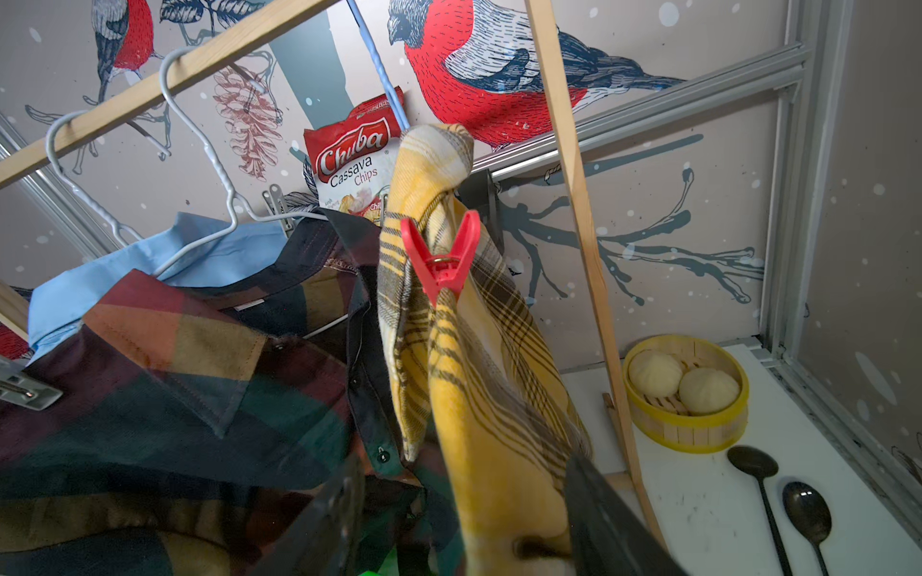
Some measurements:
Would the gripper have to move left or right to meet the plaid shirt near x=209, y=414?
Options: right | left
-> left
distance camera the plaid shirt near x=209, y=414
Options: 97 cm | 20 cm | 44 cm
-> 20 cm
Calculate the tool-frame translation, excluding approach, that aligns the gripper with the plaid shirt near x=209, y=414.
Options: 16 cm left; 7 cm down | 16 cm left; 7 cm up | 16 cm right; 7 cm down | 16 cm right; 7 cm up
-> 16 cm left; 7 cm down
